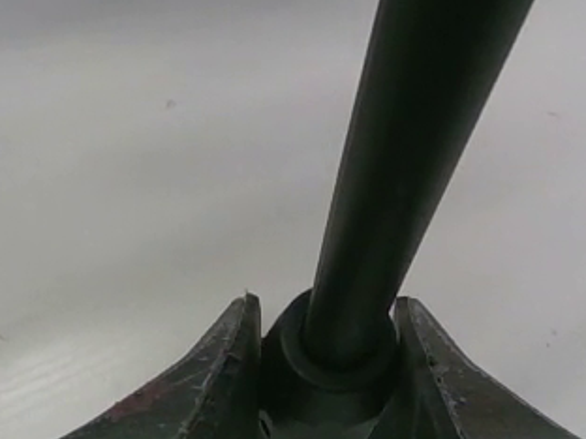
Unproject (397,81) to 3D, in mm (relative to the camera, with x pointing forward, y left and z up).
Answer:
(68, -10, 13)

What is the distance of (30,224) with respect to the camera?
0.29 metres

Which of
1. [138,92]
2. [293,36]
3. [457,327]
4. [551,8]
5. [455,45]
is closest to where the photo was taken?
[455,45]

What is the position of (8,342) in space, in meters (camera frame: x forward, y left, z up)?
(0.264, 0.099, -0.043)

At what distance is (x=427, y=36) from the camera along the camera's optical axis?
2.48 inches

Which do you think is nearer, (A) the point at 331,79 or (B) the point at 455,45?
(B) the point at 455,45

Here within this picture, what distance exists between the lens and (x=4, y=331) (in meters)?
0.27

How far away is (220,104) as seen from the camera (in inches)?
12.81

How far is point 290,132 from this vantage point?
0.32 metres

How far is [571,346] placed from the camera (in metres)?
0.28

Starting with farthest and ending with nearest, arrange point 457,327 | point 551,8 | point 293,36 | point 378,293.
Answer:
point 551,8 → point 293,36 → point 457,327 → point 378,293

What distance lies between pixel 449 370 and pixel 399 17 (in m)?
0.06

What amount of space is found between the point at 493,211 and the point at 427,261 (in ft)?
0.13

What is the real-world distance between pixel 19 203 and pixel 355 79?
154mm

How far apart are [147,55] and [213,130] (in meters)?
0.05

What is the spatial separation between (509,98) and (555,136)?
2.8cm

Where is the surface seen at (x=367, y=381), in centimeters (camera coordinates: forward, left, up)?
(11.9, -1.2, -2.6)

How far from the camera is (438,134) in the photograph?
7.2 centimetres

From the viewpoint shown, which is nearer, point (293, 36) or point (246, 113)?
point (246, 113)

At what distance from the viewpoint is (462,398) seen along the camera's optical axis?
0.09 m

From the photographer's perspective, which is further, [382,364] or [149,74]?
[149,74]

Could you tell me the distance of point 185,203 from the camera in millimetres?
298

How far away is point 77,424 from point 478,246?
6.53 inches
